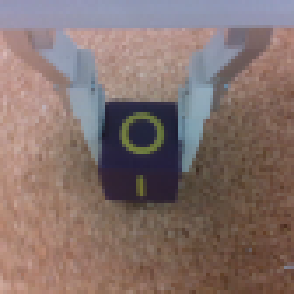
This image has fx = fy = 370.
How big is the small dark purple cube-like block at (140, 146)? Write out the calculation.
Actual size ≈ 4.8 cm
Edge pixels: (140, 103), (140, 201)
Apparent size = 201 - 103 = 98 px
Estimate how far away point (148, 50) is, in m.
0.251
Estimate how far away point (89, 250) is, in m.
0.179
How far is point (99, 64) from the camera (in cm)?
24.7
